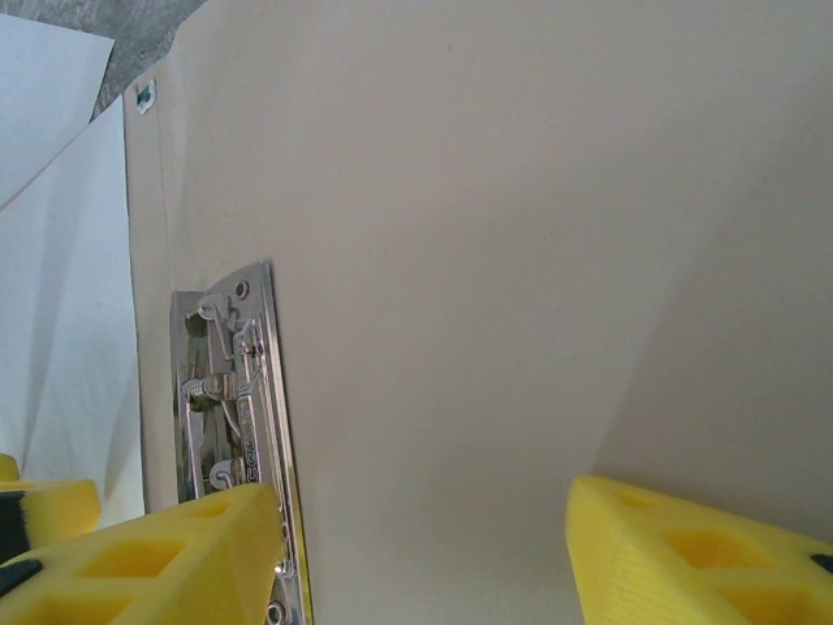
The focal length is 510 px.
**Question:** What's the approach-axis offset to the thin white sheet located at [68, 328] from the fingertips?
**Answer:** 5 inches

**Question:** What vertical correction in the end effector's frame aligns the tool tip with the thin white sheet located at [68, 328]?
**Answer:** down by 1 inch

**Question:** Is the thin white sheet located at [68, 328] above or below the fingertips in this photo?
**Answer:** above

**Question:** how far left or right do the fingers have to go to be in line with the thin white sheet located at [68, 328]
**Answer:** left by 6 inches

